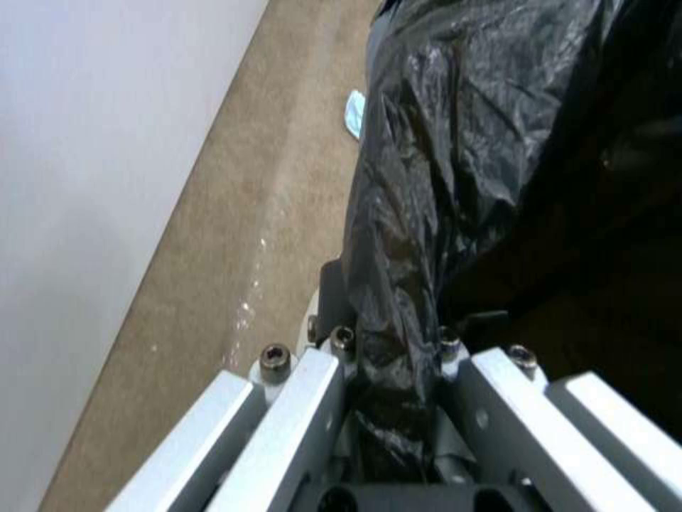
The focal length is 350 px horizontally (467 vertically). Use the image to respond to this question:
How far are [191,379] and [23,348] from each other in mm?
195

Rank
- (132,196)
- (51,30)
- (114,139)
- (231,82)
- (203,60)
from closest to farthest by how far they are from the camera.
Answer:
(51,30) < (114,139) < (132,196) < (203,60) < (231,82)

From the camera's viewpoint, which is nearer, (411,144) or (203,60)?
(411,144)

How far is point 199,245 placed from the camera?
1.885 feet

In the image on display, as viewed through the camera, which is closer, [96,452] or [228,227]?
[96,452]

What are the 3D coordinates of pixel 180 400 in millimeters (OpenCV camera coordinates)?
(-211, 144, 456)

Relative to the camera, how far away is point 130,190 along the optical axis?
0.437m

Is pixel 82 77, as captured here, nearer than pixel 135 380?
Yes

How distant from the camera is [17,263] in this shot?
28.5 cm

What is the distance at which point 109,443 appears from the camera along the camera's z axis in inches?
16.27

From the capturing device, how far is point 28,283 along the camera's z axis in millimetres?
298

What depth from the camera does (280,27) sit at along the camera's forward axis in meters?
0.968

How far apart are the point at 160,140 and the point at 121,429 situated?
0.293m

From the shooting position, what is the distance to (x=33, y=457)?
341 mm

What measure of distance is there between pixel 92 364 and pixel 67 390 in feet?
0.142

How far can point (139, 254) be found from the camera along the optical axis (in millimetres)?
489

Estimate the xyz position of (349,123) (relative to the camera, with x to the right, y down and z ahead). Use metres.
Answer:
(0.021, -0.226, 0.800)

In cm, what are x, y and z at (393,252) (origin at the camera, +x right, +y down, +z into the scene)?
(1.5, -0.1, 9.9)

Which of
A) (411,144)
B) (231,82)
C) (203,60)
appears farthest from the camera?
(231,82)

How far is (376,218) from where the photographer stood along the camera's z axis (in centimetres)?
10.1

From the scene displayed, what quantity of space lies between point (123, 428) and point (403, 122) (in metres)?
0.468

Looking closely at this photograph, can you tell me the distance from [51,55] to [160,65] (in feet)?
0.616

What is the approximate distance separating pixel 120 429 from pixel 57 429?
65mm
